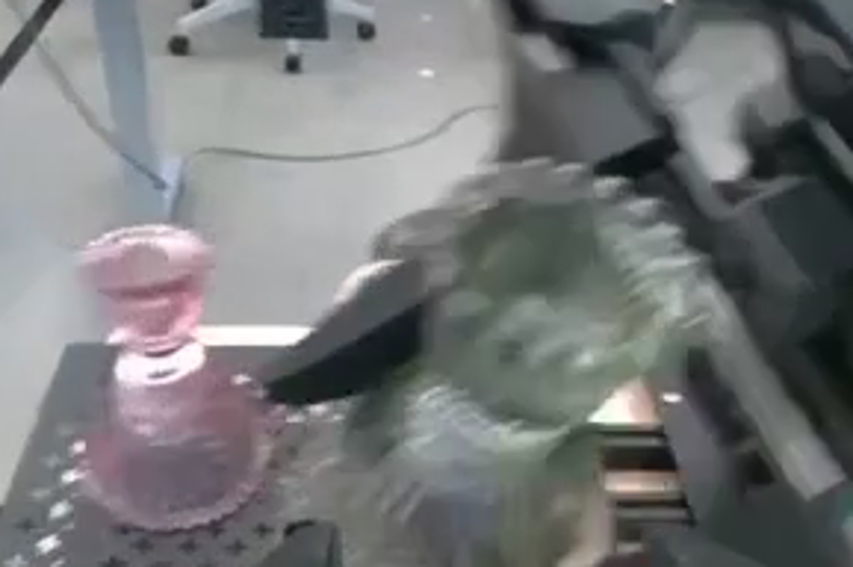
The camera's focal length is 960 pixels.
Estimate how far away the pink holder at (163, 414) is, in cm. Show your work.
True span ≈ 10.0 cm
Opposite edges: (172, 228), (176, 520)
Apparent span = √((176 - 172)² + (520 - 228)²) = 292 px
Depth = focal length × true span / apparent span = 960 × 10.0 / 292 = 32.9 cm
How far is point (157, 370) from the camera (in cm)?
31.6
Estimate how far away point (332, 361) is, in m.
0.177
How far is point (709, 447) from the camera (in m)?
0.537
